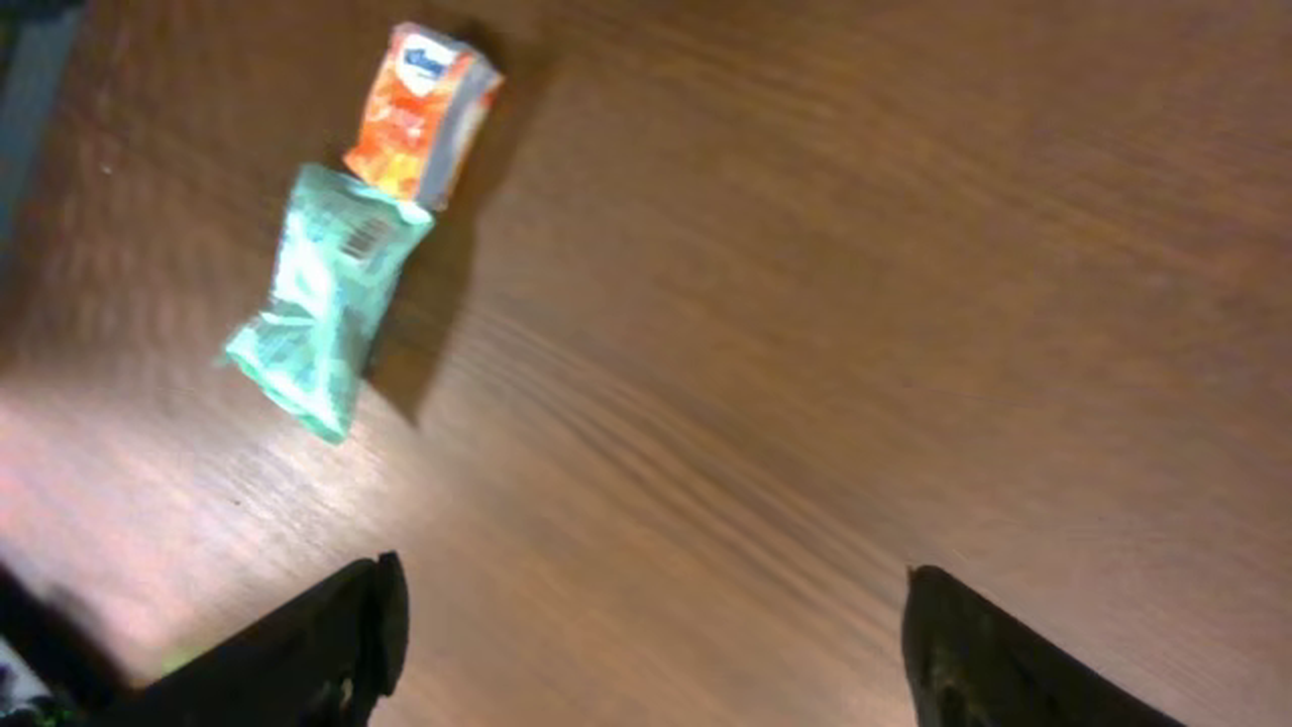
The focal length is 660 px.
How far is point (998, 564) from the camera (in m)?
0.247
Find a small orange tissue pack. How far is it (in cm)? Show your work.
Position in the image: (437, 81)
Edges: (393, 194), (453, 40)
Size in the image = √((453 − 393)² + (194 − 40)²) = 165 px
True size ≈ 7.5 cm
Distance = focal length × true size ÷ size in the image = 660 × 7.5 ÷ 165 = 30.0 cm
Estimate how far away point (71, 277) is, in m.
0.434
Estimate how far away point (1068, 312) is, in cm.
23.8
